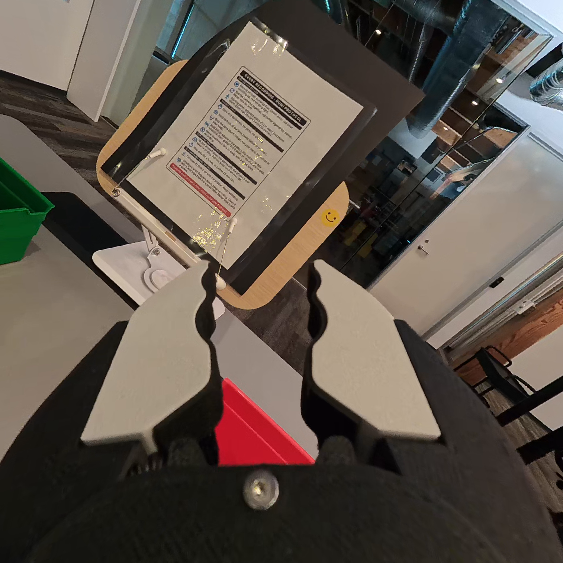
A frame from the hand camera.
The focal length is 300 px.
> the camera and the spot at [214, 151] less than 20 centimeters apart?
No
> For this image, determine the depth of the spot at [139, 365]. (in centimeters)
That's 7.6 centimeters.
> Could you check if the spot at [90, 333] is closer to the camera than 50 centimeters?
Yes
